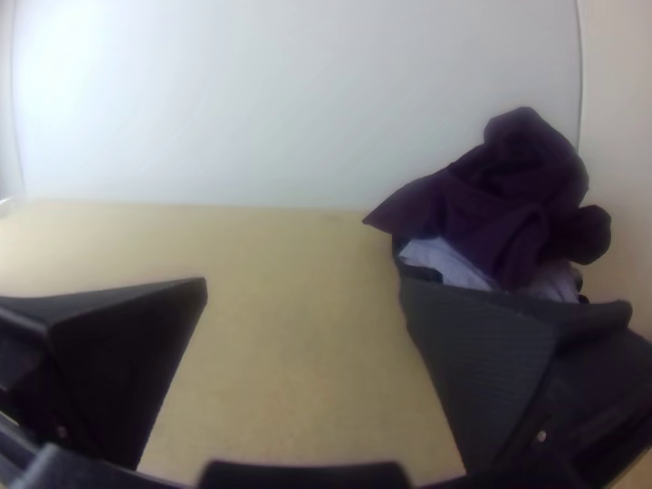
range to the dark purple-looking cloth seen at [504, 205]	22.4 cm
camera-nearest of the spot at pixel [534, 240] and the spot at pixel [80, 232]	the spot at pixel [534, 240]
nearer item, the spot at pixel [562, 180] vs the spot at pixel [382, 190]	the spot at pixel [562, 180]
